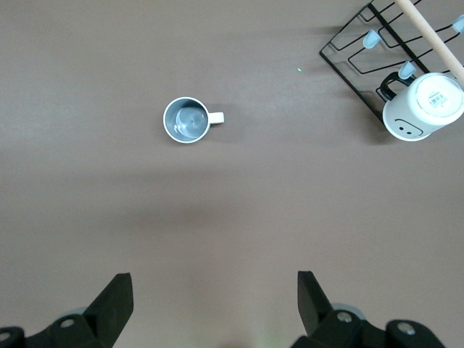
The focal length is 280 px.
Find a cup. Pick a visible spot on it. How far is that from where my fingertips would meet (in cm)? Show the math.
Where the fingertips would meet: pixel (215, 277), depth ≈ 16.4 cm
Cup: pixel (425, 106), depth ≈ 42.6 cm
Ahead = object depth - fingertip depth = 42.6 - 16.4 = 26.2 cm
Right of the fingertips ≈ 30.6 cm
Down from the fingertips ≈ -16.4 cm
Total distance = sqrt(ahead^2 + right^2 + down^2) = sqrt(26.2^2 + 30.6^2 + (-16.4)^2) = 43.5 cm
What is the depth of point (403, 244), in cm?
63.5
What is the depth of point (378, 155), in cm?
60.3
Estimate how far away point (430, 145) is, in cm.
59.7
